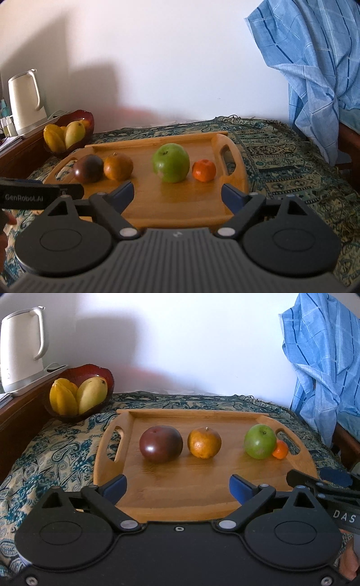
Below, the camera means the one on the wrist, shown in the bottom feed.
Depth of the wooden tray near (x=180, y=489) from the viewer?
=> about 21.7 centimeters
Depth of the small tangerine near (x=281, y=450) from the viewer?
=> about 26.4 centimeters
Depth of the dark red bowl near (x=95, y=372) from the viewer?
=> about 45.3 centimeters
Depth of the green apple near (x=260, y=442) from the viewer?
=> about 24.8 centimeters
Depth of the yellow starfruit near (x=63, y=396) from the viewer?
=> about 32.3 centimeters
